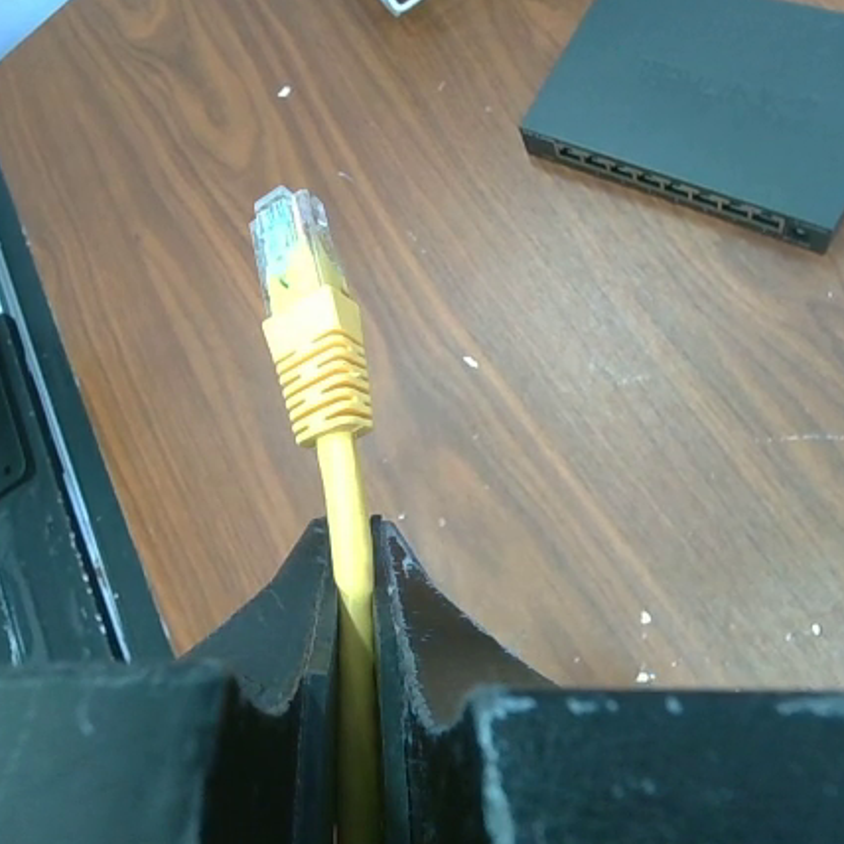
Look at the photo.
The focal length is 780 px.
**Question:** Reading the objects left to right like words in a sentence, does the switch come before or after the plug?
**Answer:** after

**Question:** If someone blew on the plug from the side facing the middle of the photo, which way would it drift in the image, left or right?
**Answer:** left

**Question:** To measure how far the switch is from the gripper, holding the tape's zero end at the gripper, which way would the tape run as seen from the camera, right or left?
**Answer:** right

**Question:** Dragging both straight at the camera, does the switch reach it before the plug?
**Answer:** no

